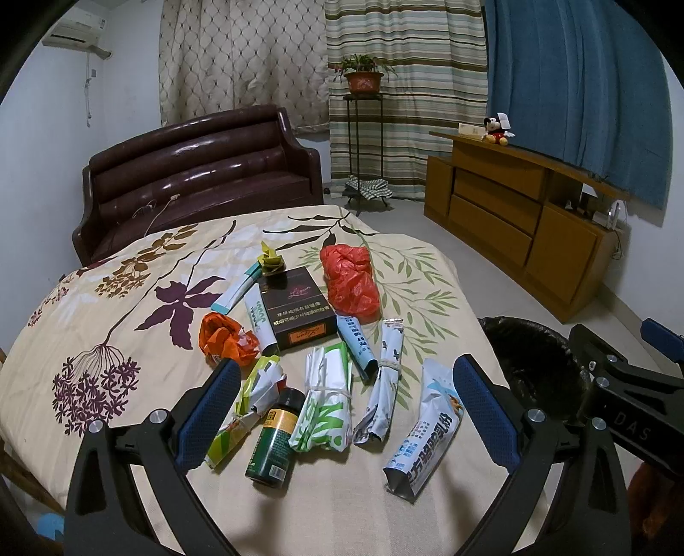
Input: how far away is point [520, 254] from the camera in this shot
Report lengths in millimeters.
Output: 1151 mm
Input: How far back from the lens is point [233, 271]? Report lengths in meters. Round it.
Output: 0.32 m
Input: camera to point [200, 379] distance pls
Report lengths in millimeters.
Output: 190 mm
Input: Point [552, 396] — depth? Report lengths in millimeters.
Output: 319 mm
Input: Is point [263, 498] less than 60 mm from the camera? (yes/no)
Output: no
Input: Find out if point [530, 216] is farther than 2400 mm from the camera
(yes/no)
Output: no
